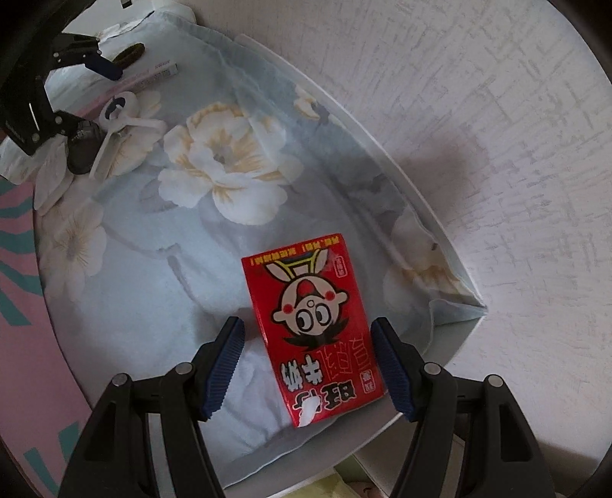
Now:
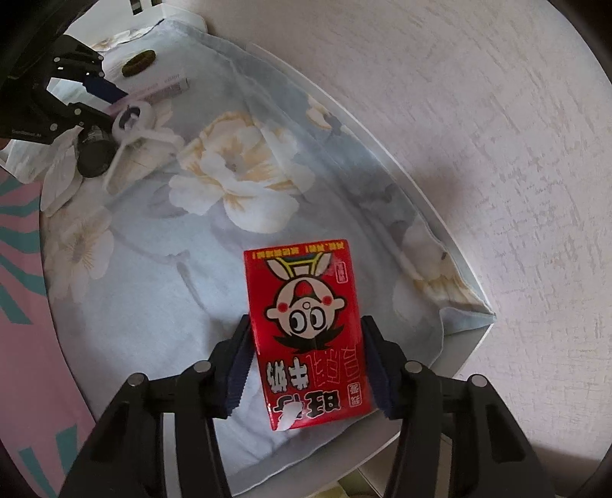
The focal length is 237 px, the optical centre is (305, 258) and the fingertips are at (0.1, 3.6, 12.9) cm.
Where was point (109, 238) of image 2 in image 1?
[101, 235]
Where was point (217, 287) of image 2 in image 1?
[209, 280]
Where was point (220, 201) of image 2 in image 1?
[209, 194]
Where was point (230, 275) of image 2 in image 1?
[221, 267]
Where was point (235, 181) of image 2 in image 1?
[223, 173]
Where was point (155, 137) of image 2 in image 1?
[141, 124]
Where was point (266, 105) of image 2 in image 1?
[254, 96]
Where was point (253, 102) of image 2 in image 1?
[241, 93]
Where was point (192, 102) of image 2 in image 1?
[181, 94]
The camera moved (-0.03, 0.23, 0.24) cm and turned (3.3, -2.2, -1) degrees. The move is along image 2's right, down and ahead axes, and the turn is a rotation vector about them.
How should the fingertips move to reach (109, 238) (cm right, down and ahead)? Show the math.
Match in image 1: (101, 235)
Lens distortion: too large to triangulate
Depth ~ 12.4 cm
Right of the camera ~ -13.9 cm
Down from the camera ~ -1.4 cm
Offset = (right, down, depth) - fingertips = (-13.9, -1.4, 12.4) - (0.1, 3.6, 12.9) = (-14.0, -5.0, -0.5) cm
Would the fingertips close on that exact spot? no
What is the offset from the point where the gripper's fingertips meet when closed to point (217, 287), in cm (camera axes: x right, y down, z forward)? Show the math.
Match in image 1: (209, 280)
Lens distortion: small
With the camera's turn undone = (209, 280) rotated by (-3.3, 2.2, 1) degrees = (218, 292)
Shift in y = 292 - 287 = 5 px, too small to triangulate
Depth ~ 13.6 cm
Right of the camera ~ -5.3 cm
Down from the camera ~ 1.8 cm
Offset = (right, down, depth) - fingertips = (-5.3, 1.8, 13.6) - (0.1, 3.6, 12.9) = (-5.4, -1.8, 0.7) cm
Would the fingertips close on that exact spot? no
